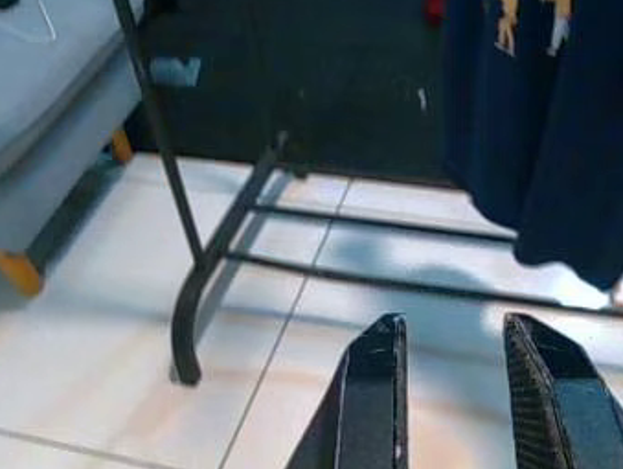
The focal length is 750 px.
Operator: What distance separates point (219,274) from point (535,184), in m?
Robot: Roughly 0.627 metres in a straight line.
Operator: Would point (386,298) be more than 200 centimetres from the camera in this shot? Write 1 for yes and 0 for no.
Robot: 0
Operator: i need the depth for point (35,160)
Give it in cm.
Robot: Approximately 108.2 centimetres.
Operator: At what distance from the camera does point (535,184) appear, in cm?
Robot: It's roughly 70.3 centimetres from the lens.
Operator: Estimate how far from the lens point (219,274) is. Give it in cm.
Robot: Point (219,274) sits about 120.3 centimetres away.
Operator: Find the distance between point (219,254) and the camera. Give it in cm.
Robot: Maybe 106.6 centimetres.
